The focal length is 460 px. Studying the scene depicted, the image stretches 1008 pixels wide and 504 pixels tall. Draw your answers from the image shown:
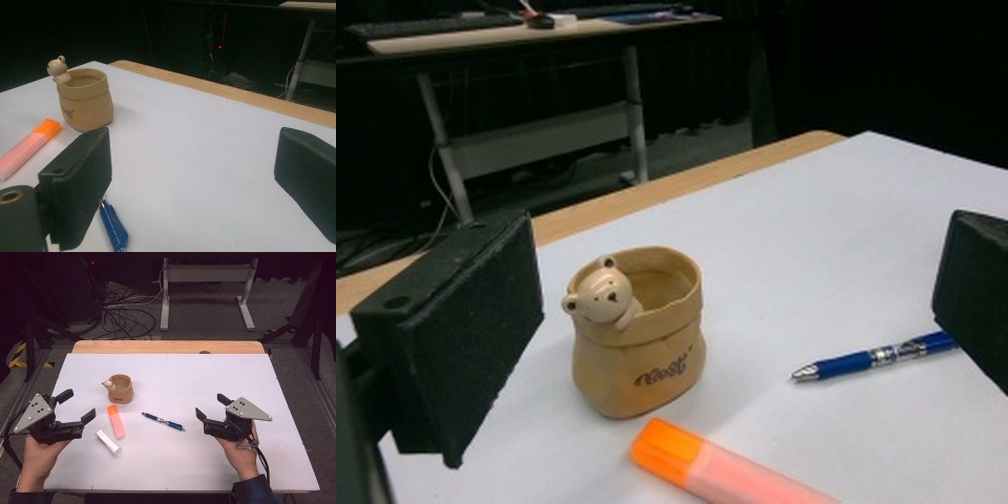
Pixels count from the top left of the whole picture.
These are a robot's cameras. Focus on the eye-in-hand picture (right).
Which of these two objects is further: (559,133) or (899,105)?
(559,133)

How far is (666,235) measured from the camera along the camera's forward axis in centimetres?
46.8

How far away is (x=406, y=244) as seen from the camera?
185.1cm

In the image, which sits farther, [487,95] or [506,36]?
[487,95]

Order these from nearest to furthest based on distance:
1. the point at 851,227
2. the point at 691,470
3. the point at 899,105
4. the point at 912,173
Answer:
the point at 691,470
the point at 851,227
the point at 912,173
the point at 899,105

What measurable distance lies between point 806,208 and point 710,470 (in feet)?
1.113

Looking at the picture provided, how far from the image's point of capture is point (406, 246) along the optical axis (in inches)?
72.07

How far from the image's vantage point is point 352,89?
149.2 cm

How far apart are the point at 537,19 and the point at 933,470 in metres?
1.458

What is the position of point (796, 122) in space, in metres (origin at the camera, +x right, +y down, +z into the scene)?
(0.419, -0.431, 1.495)

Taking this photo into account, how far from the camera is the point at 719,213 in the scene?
0.502 m

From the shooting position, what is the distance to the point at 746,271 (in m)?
0.407

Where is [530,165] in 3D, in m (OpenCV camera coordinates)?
(-0.675, -0.418, 2.243)

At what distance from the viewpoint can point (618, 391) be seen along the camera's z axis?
26.4 cm

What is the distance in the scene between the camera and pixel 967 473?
0.234 metres

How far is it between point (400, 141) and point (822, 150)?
59.63 inches

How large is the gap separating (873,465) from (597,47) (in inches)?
47.69

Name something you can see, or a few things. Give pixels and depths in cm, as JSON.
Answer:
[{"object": "cup", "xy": [641, 333], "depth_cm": 24.8}]
